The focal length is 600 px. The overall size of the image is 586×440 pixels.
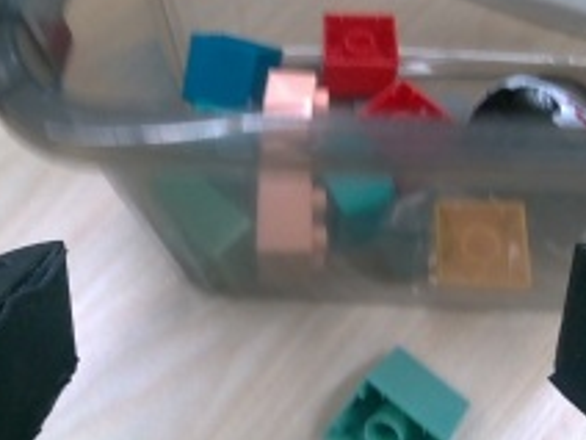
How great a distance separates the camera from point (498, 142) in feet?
0.377

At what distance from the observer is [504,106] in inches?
9.05

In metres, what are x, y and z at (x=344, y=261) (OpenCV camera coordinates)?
(0.016, 0.013, 0.192)

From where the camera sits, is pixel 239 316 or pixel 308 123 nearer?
pixel 308 123

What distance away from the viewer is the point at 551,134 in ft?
0.380

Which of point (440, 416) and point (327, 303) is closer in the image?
point (440, 416)

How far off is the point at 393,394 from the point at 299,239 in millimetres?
62

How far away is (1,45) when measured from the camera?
0.421ft

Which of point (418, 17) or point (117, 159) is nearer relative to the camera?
point (117, 159)

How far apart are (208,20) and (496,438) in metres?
0.234

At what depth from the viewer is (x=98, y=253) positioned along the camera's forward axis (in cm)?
24.8

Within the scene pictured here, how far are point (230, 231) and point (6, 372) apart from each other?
0.336 feet

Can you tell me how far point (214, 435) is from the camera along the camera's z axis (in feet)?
0.697

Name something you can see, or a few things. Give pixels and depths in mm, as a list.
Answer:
- teal brick (396, 419): 195 mm
- bin (92, 131): 118 mm

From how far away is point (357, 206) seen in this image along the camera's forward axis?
0.151 metres

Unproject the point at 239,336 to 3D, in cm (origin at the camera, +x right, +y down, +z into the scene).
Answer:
(-2.1, 4.5, 23.0)

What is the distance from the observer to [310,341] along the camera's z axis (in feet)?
0.751

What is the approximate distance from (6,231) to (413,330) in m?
0.175
